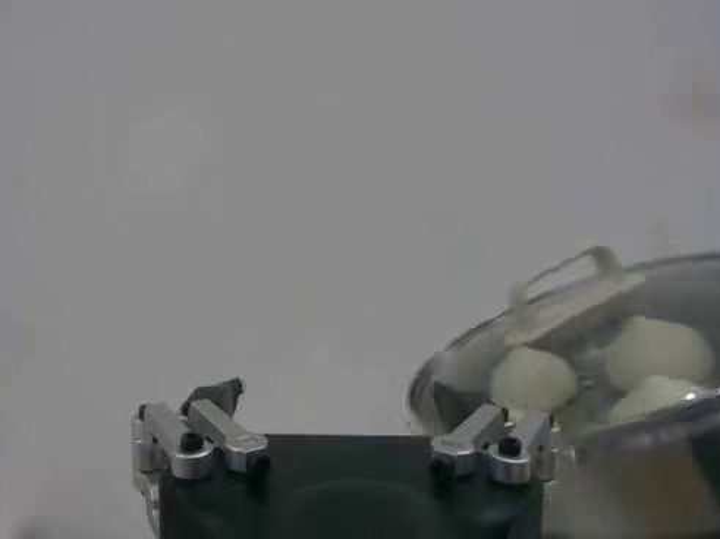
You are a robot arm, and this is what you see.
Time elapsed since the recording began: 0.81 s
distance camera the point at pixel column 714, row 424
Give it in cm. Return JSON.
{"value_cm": 25.5}
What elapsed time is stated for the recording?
The stated elapsed time is 0.81 s.
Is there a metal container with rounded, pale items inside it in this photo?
Yes, there is.
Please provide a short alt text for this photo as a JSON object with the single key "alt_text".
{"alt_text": "A robot gripper near a round metal container holding pale, rounded items on a plain light surface."}
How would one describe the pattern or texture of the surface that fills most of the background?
The surface is a plain, pale grey with no distinct pattern.
